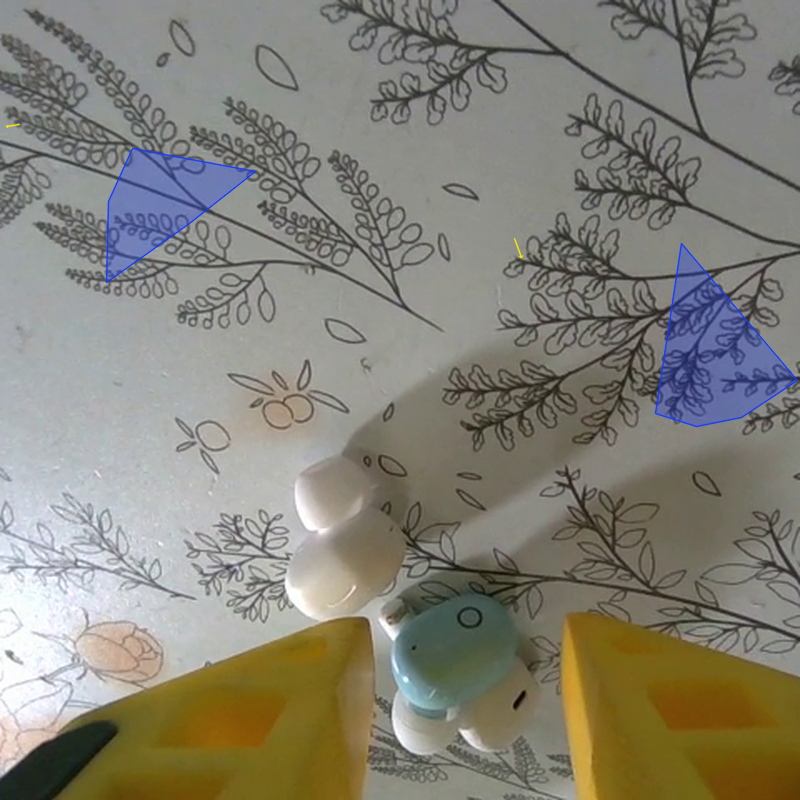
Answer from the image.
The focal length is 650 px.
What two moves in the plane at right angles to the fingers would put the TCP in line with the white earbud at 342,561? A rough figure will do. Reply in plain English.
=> Correction is 20 millimeters to the left and 4 millimeters up.
